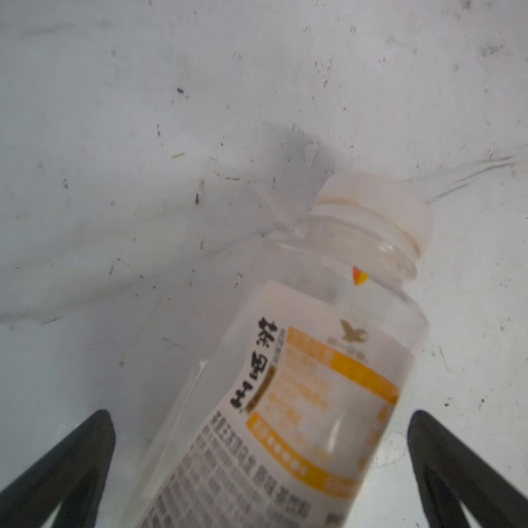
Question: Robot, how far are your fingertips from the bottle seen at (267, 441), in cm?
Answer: ~3.5 cm

